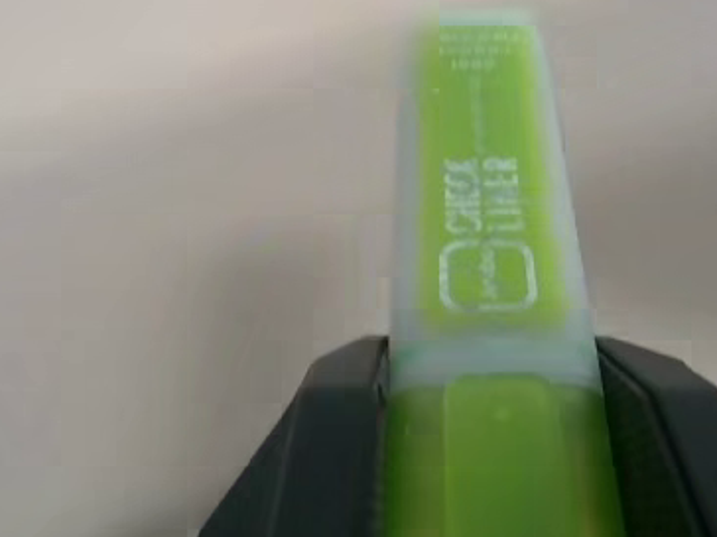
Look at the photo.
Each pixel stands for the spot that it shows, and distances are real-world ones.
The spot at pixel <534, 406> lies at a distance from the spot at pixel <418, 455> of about 0.013 metres.
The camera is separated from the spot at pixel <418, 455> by 0.078 metres.
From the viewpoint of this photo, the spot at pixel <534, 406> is 0.079 metres away.
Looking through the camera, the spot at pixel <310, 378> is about 0.086 metres away.
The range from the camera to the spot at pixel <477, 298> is 0.091 metres.
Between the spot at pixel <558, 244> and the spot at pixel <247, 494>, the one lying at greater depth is the spot at pixel <558, 244>.
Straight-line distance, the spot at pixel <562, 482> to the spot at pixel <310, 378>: 0.029 metres.
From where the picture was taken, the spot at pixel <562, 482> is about 0.074 metres away.
